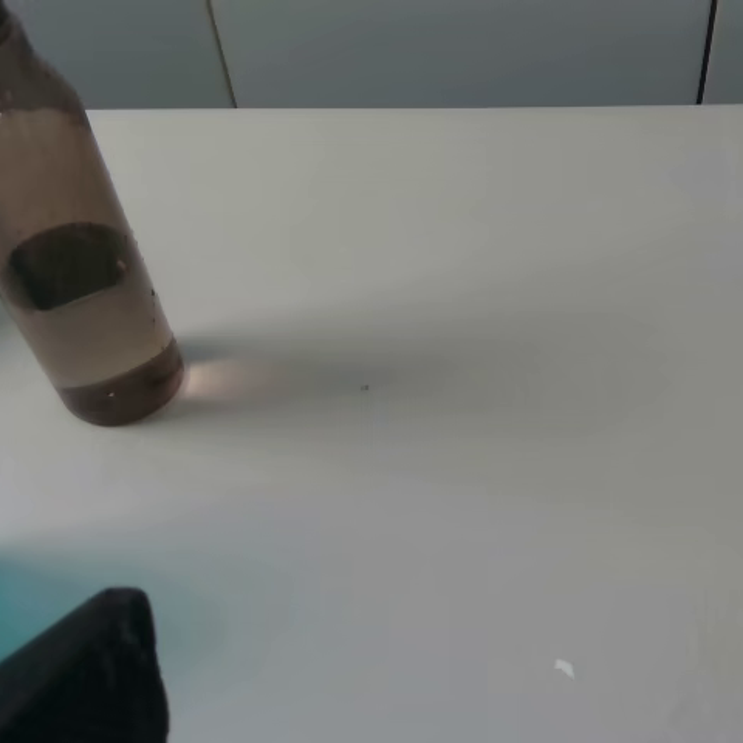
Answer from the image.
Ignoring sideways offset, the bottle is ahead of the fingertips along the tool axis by 0.304m.
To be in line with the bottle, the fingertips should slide 0.176m to the left.
